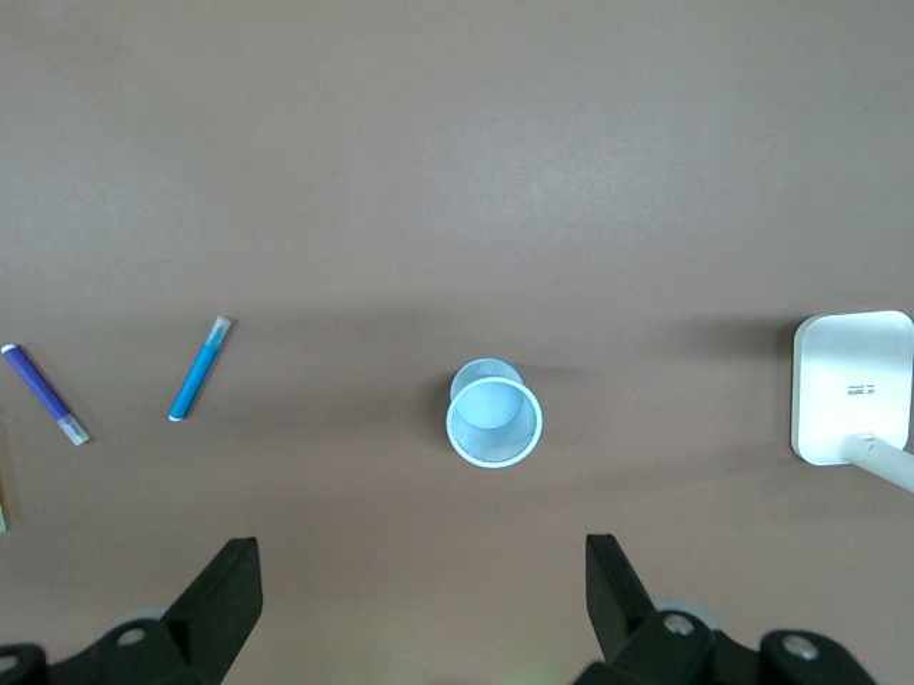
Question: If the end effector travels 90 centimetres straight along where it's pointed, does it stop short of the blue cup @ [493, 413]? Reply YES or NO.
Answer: NO

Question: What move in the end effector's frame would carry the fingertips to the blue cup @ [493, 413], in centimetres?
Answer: right 5.1 centimetres, down 6.7 centimetres and forward 44.2 centimetres

